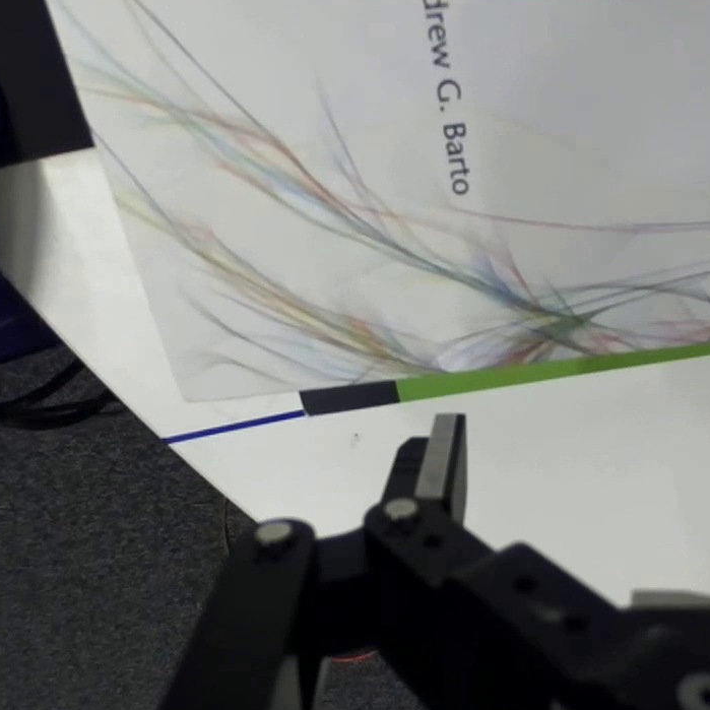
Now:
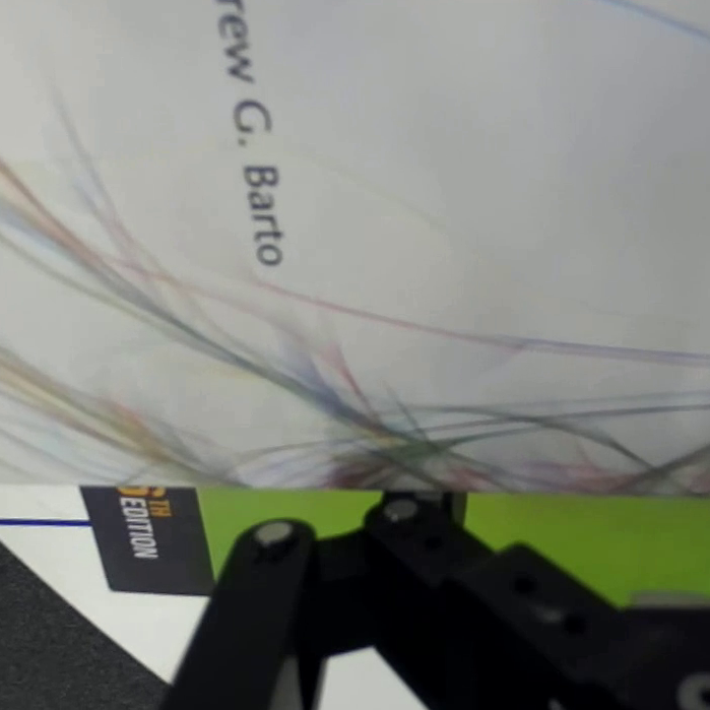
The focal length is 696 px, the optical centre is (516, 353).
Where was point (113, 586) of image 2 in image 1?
[308, 409]
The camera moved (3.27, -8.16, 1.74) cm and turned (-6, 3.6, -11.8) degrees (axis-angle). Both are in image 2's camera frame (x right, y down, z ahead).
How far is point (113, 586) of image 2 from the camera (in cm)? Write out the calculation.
In image 1: (308, 409)
Lens distortion: small
Corrected for the turn = (308, 409) rotated by (6, -3.6, 11.8) degrees = (260, 288)
Parallax in y = 288 - 586 = -298 px
Pixels from centre = 288 - 353 = -65 px
Depth = (focal length * move down - pixels from centre * move ahead) / parallax = (696 * (-8.16) - (-65) * 1.74) / (-298) = (-5679.36 - (-113.1)) / (-298) = -5566.26 / (-298) = 18.7 cm
